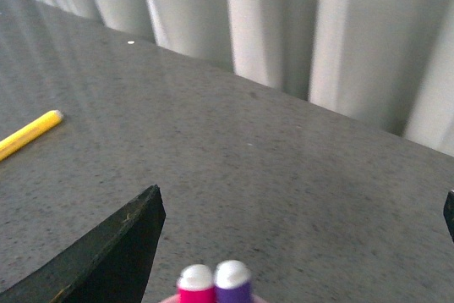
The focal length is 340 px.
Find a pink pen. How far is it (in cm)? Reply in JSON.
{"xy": [196, 299], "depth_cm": 13.8}
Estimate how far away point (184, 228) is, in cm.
29.0
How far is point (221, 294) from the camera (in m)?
0.138
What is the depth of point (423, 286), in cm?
25.1
